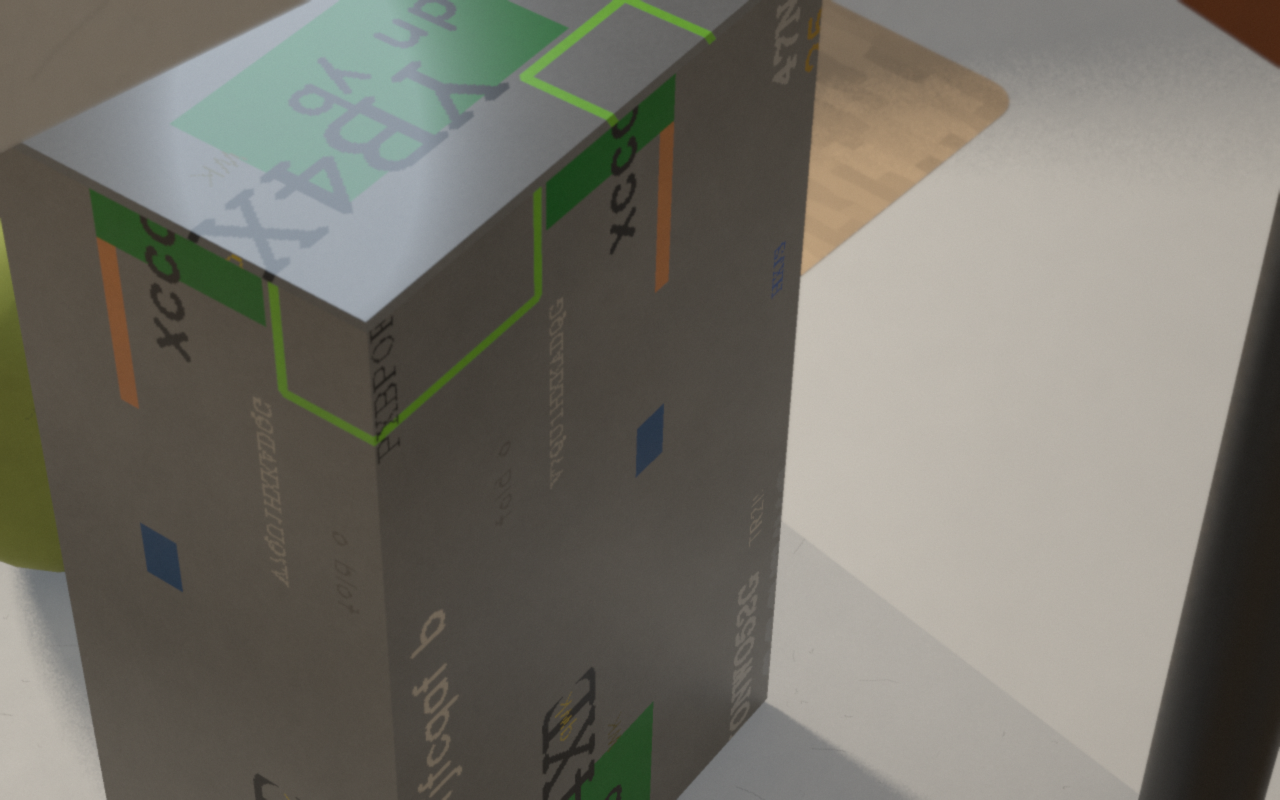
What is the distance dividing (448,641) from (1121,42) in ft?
2.58

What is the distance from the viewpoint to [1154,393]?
0.96 m

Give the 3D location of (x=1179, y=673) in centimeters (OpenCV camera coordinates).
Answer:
(8.5, 4.3, 43.8)

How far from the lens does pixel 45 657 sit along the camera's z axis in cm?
49.5

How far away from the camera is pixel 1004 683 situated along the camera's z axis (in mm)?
863

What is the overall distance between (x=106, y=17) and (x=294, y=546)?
16.7 centimetres

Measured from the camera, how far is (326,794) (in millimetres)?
393

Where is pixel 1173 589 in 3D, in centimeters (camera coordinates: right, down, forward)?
(17.2, 6.1, 89.3)

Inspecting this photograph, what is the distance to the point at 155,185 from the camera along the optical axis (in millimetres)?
338

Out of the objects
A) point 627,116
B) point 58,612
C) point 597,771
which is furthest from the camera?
point 58,612

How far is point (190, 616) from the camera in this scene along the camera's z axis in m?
0.39

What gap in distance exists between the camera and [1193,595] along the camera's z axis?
1.400 feet

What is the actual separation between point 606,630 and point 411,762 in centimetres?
4.8

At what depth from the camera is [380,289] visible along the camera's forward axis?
32.5 centimetres

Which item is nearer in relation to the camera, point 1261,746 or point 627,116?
point 627,116

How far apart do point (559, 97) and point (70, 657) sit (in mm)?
189

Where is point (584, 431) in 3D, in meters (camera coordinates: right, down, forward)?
(-0.008, 0.004, 0.381)

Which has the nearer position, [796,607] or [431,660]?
[431,660]

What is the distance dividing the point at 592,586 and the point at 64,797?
120 mm

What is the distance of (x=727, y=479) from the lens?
0.43 m

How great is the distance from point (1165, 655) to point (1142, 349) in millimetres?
143

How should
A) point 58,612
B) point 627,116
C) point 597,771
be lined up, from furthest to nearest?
point 58,612, point 597,771, point 627,116
